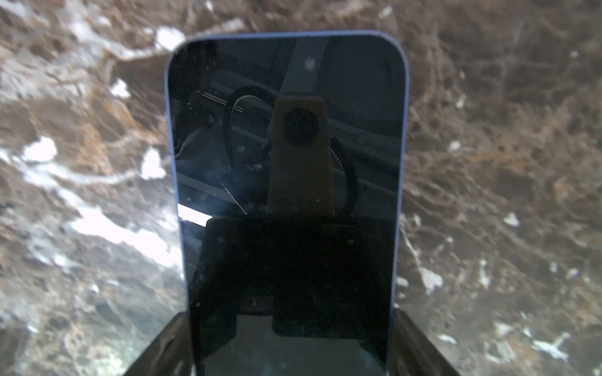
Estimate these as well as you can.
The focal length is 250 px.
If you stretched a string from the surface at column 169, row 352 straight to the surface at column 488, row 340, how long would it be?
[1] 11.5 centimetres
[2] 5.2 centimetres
[1] 11.5 centimetres
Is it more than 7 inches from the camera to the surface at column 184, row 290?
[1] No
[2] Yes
[1] No
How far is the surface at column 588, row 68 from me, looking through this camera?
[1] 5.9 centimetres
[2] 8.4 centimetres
[2] 8.4 centimetres
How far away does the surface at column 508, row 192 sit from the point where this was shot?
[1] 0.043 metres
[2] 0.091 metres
[2] 0.091 metres
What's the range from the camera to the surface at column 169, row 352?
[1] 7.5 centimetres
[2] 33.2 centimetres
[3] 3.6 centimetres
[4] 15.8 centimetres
[1] 7.5 centimetres
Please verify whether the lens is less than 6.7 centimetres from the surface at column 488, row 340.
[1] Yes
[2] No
[2] No
